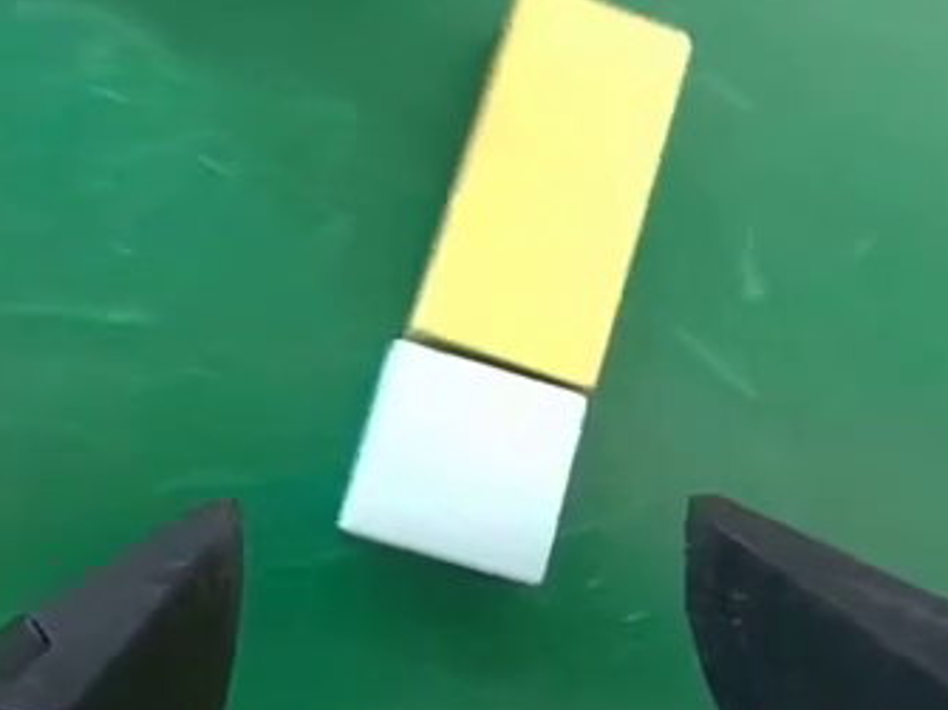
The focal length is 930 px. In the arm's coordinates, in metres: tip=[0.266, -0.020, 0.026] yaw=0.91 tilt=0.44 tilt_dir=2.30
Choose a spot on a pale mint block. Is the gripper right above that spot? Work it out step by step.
Pale mint block: pixel (465, 462)
Where the gripper would land: (450, 529)
Error right in the image: about 0.003 m
Error up in the image: about 0.010 m
Image right, in the arm's axes = (cos(yaw), sin(yaw)) = (cos(0.91), sin(0.91)) = (0.614, 0.790)
Image up, in the arm's axes = (-sin(yaw), cos(yaw)) = (-0.790, 0.614)
Move = error right * image right + error up * image up = 0.003 * (0.614, 0.790) + 0.010 * (-0.790, 0.614) = (-0.006, 0.009) m
New position = tip + move = (0.266, -0.020) + (-0.006, 0.009) = (0.260, -0.011) m
Length of the move = sqrt((-0.006)^2 + 0.009^2) = 0.011 m
Lined up (within 0.02 m)? 0.011 < 0.02, so yes
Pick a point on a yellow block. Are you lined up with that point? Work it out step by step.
Yellow block: pixel (550, 168)
Where the gripper would land: (450, 529)
Error right in the image: about 0.016 m
Error up in the image: about 0.057 m
Image right, in the arm's axes = (cos(yaw), sin(yaw)) = (cos(0.91), sin(0.91)) = (0.614, 0.790)
Image up, in the arm's axes = (-sin(yaw), cos(yaw)) = (-0.790, 0.614)
Move = error right * image right + error up * image up = 0.016 * (0.614, 0.790) + 0.057 * (-0.790, 0.614) = (-0.035, 0.048) m
New position = tip + move = (0.266, -0.020) + (-0.035, 0.048) = (0.231, 0.028) m
Length of the move = sqrt((-0.035)^2 + 0.048^2) = 0.059 m
Lined up (within 0.02 m)? 0.059 >= 0.02, so no
